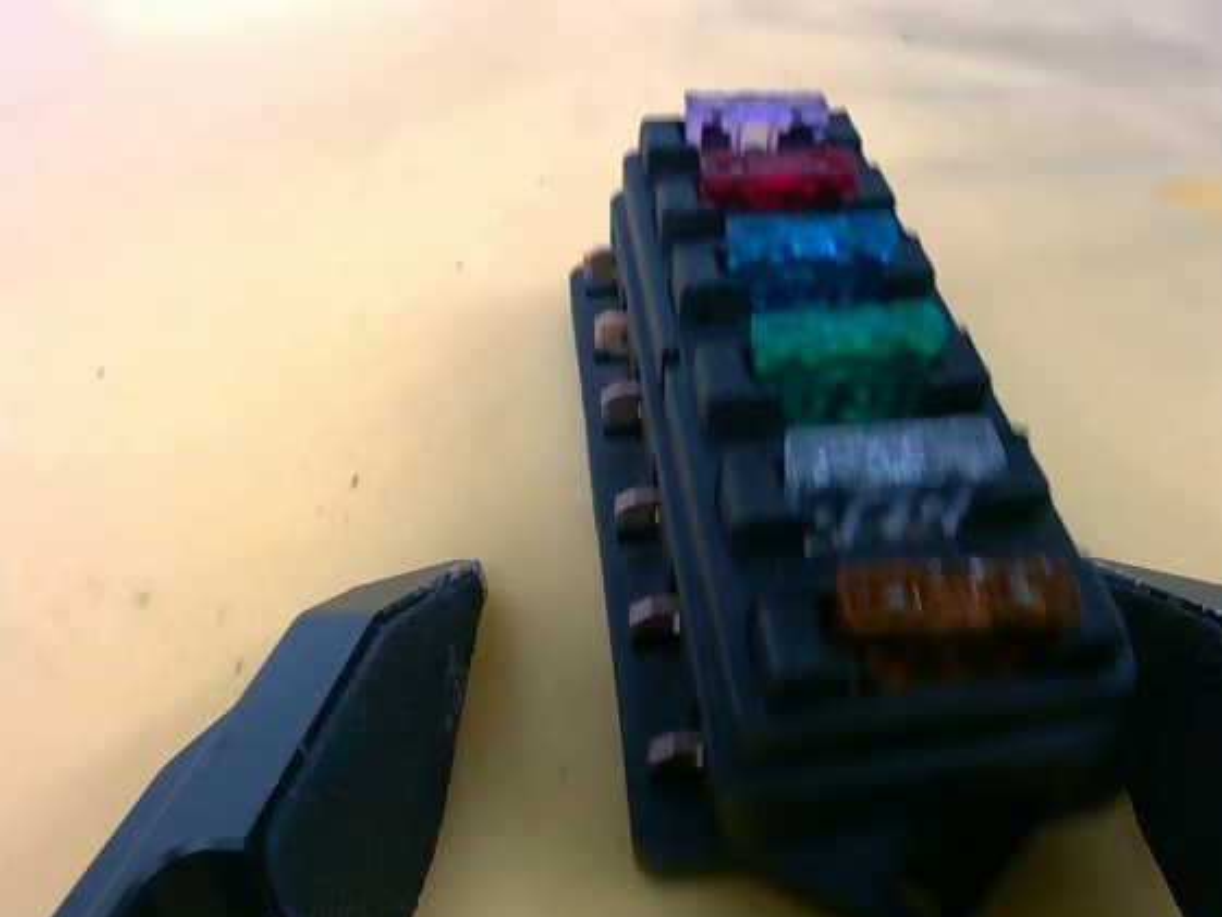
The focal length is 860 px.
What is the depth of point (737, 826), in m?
0.077
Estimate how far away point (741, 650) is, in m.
0.077
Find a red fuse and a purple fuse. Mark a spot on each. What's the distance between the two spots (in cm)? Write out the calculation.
Red fuse: at (796, 179), depth ≈ 11.5 cm
Purple fuse: at (752, 120), depth ≈ 12.6 cm
Gap across the image ≈ 1.4 cm
Depth gap = 12.6 - 11.5 = 1.1 cm
Straight-line distance = √(gap across the image² + depth gap²) = √(1.4² + 1.1²) = 1.8 cm
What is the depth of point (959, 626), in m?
0.074
